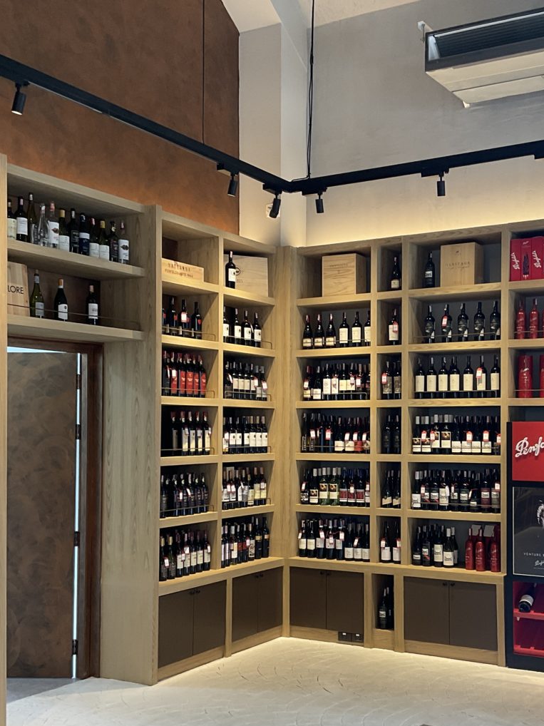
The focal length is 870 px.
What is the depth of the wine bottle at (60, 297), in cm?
576.2
